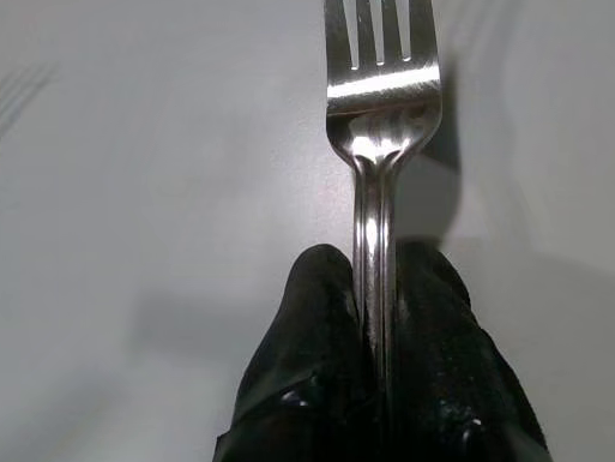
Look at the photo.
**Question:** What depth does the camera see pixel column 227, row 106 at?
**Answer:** 13 centimetres.

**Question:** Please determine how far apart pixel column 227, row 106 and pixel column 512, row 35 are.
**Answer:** 7 centimetres.

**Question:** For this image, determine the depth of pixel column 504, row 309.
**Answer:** 9 centimetres.

